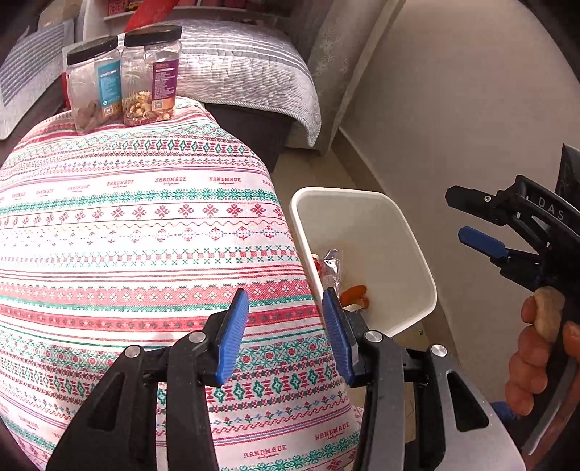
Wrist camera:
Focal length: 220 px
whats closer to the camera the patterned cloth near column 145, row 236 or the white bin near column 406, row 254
patterned cloth
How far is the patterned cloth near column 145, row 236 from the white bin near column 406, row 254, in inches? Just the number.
15.6
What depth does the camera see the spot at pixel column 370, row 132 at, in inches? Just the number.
27.7
